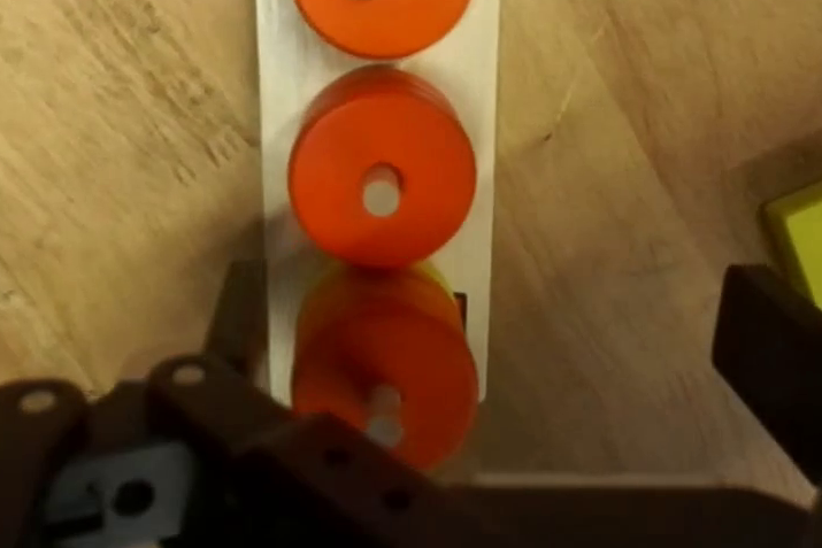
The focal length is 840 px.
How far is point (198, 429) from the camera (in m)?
0.104
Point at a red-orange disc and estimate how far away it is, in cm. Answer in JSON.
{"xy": [377, 340], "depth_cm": 15.9}
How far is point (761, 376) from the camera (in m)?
0.145
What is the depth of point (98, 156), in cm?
20.3
